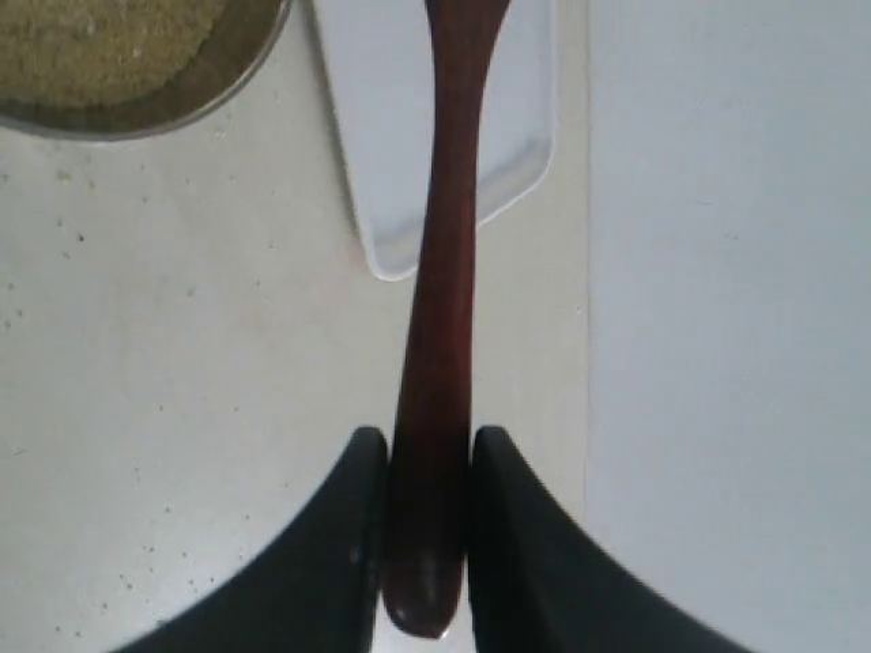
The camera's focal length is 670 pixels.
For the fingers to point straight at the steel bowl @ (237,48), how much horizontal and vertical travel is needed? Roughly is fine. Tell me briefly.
Adjust 3 in left and 3 in up.
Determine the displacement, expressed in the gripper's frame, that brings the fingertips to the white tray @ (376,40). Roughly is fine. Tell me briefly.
Move 1 in left, 3 in up and 11 in forward.
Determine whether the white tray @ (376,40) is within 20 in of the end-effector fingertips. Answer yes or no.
Yes.
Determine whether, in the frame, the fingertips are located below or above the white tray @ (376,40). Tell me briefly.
In the frame, the fingertips are below the white tray @ (376,40).
